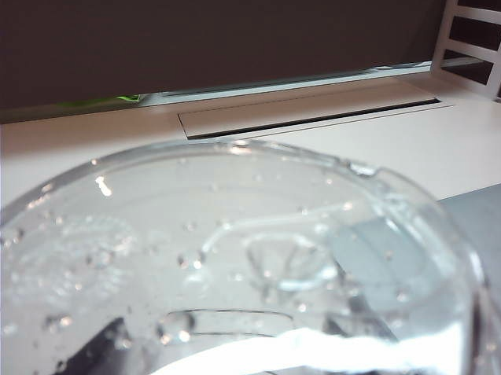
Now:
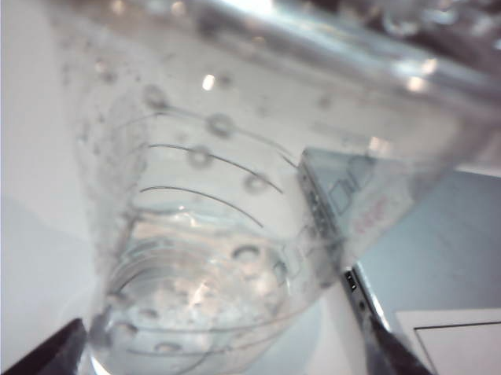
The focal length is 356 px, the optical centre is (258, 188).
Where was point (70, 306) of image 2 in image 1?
out of view
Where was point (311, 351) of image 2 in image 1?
out of view
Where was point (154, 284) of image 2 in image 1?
out of view
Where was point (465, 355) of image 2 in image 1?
out of view
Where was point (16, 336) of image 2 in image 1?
out of view
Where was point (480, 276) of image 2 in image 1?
out of view
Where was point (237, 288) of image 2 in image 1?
out of view
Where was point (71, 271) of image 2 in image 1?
out of view
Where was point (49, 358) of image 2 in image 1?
on the gripper
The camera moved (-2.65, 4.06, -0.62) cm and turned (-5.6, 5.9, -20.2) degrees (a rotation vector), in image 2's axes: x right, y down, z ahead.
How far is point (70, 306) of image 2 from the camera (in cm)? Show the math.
Match in image 1: out of view, so can't triangulate
Estimated depth: about 14.7 cm
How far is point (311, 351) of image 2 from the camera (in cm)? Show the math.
Match in image 1: out of view, so can't triangulate
Estimated depth: about 16.9 cm
